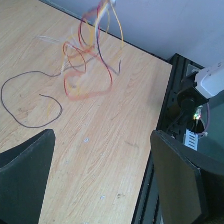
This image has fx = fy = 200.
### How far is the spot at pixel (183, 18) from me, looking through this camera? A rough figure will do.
729 millimeters

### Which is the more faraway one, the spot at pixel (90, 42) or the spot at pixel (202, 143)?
the spot at pixel (90, 42)

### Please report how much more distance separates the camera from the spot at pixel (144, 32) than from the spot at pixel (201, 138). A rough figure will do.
172 millimeters

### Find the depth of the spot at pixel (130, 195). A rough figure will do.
478 millimeters

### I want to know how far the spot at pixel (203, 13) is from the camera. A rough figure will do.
698 millimeters

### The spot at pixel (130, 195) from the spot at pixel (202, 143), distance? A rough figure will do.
290 millimeters

